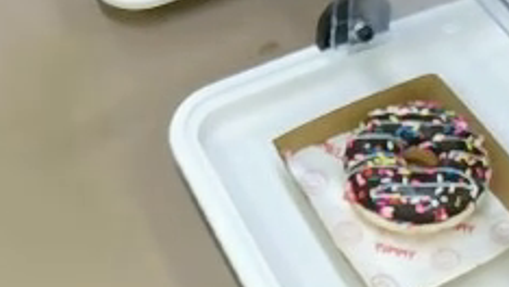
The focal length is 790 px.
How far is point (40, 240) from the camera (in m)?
0.496
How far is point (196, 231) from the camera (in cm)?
50.5
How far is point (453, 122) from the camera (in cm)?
50.4
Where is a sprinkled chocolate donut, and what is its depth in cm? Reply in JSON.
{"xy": [414, 157], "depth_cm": 49.2}
